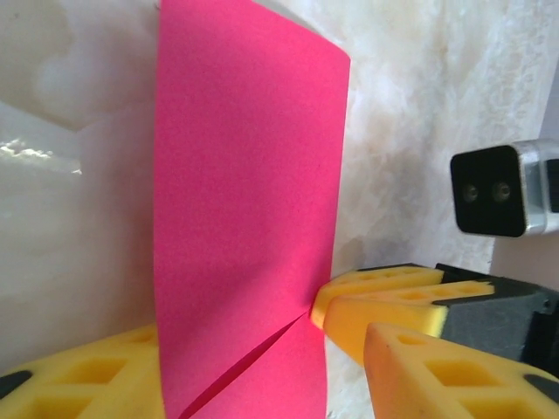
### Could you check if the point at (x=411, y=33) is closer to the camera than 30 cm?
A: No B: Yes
B

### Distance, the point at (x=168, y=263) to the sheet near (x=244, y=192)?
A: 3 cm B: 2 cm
A

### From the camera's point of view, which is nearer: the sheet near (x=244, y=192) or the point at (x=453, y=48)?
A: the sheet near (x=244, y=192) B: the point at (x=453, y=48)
A

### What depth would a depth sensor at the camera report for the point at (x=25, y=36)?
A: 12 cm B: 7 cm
B

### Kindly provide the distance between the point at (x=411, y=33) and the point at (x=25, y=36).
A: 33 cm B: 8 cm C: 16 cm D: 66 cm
C

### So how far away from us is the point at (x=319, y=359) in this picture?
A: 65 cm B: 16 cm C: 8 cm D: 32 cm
B

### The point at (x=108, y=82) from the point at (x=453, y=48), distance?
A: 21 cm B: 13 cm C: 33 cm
A

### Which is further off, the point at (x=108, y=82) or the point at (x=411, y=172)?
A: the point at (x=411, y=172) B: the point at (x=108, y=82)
A

